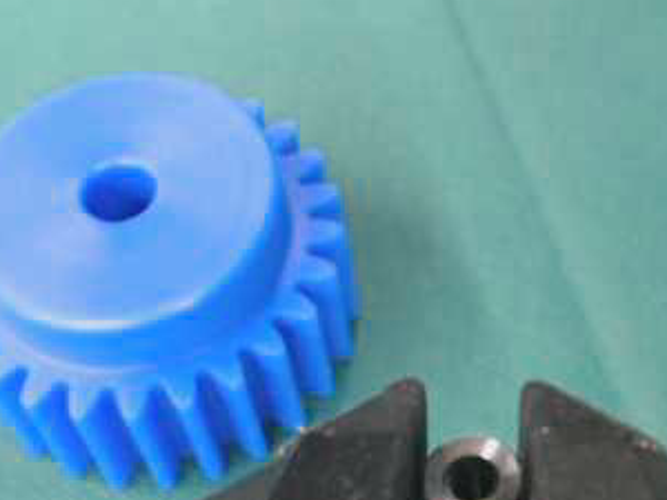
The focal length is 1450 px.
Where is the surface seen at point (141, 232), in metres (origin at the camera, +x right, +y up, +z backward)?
(-0.034, 0.003, -0.264)

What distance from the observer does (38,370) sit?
265mm

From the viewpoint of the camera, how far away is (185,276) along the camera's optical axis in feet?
0.844

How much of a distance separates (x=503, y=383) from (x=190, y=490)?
0.214ft

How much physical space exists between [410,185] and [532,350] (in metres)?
0.050

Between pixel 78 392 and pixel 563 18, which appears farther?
pixel 563 18

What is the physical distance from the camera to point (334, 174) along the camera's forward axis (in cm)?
32.3

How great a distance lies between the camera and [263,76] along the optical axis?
34.3 cm

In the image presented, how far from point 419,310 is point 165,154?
0.062 m

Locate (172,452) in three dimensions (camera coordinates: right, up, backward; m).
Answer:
(-0.030, -0.038, -0.275)

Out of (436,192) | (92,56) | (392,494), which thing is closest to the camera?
(392,494)

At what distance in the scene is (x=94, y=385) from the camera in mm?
262

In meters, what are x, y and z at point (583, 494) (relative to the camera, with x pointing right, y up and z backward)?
(0.020, -0.020, -0.113)

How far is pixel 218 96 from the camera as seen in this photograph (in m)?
0.281

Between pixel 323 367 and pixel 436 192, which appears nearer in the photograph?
pixel 323 367

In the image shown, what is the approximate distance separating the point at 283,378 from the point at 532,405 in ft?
0.441

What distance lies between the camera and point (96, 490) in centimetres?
28.3

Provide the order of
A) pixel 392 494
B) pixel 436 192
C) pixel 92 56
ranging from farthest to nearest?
1. pixel 92 56
2. pixel 436 192
3. pixel 392 494

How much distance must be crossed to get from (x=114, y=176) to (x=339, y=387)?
0.060 m

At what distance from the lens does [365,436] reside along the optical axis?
0.128 m

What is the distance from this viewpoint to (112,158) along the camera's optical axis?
0.275 m

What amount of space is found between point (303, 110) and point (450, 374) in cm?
7.9
